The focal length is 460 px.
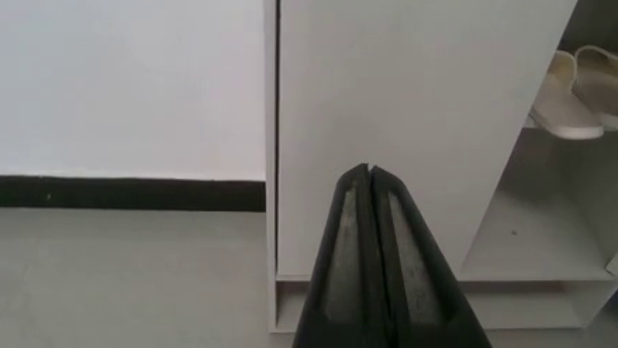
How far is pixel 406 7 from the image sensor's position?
333 mm

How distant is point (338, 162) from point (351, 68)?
0.092 metres

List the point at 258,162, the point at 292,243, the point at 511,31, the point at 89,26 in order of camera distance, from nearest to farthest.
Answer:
the point at 511,31 → the point at 292,243 → the point at 89,26 → the point at 258,162

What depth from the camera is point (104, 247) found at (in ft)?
2.354

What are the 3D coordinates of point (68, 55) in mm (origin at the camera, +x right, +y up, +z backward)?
(-311, 153, -622)

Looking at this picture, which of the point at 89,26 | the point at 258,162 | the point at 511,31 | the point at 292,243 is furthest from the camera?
the point at 258,162

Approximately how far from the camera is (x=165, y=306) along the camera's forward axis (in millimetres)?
649

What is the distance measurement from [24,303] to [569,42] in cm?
82.1

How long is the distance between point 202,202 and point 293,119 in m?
0.429

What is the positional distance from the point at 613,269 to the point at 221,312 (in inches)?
20.55

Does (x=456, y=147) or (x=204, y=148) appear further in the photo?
(x=204, y=148)

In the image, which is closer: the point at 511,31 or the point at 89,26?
the point at 511,31

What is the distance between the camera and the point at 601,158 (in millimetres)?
613

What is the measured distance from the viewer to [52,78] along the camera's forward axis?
0.641 m

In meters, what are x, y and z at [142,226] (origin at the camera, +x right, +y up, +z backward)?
(-0.266, -0.084, -0.750)

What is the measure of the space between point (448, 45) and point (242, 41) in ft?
1.088

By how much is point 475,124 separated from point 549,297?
1.311ft

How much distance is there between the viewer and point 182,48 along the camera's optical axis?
0.619 meters

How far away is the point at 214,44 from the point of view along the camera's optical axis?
61.7cm

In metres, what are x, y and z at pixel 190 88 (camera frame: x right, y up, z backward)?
(-0.163, 0.118, -0.654)

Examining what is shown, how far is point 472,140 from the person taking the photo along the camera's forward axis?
1.357ft

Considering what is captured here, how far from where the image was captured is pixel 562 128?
451mm

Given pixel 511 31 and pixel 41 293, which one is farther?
pixel 41 293
